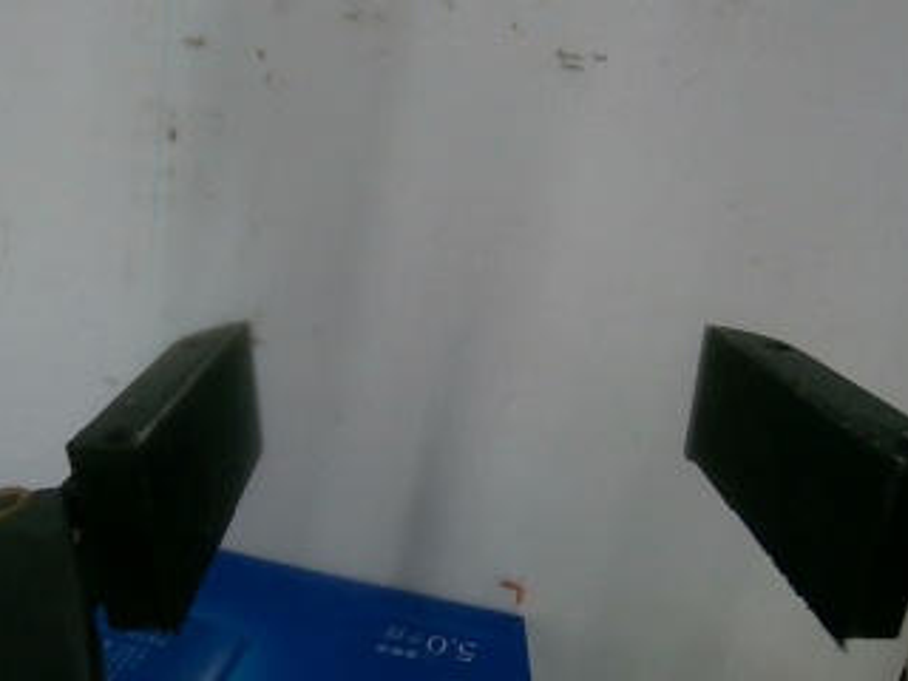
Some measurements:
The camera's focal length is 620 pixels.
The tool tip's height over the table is 10.2 cm.
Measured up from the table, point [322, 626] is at 2.8 cm.
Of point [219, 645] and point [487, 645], point [219, 645] is higher.
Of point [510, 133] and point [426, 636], point [426, 636] is higher.
